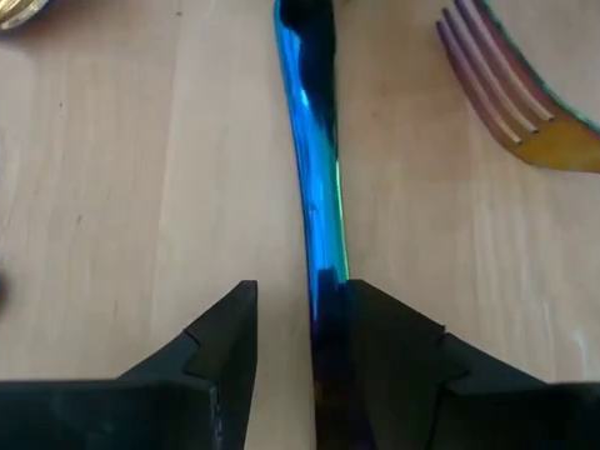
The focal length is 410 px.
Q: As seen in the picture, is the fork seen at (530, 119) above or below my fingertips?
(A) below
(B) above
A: (B) above
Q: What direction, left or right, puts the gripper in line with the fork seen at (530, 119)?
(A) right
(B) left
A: (A) right
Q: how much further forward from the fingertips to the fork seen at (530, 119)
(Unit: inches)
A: 0.6 in
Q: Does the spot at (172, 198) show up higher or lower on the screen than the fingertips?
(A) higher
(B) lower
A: (A) higher
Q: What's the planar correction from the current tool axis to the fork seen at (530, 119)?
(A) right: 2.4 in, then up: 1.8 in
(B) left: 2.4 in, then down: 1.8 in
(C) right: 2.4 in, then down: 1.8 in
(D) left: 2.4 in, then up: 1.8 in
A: (A) right: 2.4 in, then up: 1.8 in
